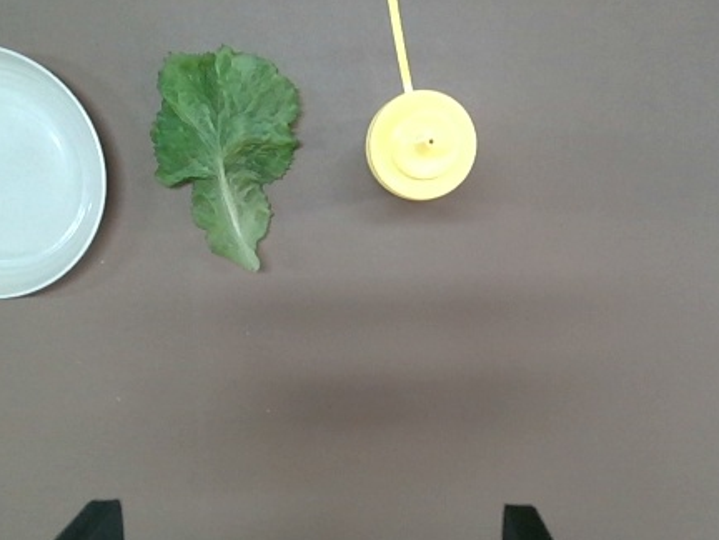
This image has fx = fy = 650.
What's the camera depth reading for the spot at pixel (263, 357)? About 553 mm.
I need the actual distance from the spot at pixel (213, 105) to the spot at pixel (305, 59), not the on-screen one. About 82 mm.
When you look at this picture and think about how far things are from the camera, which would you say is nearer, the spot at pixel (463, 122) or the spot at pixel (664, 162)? The spot at pixel (463, 122).
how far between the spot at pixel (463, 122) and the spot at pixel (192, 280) About 283 mm.
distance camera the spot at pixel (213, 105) About 514 mm.
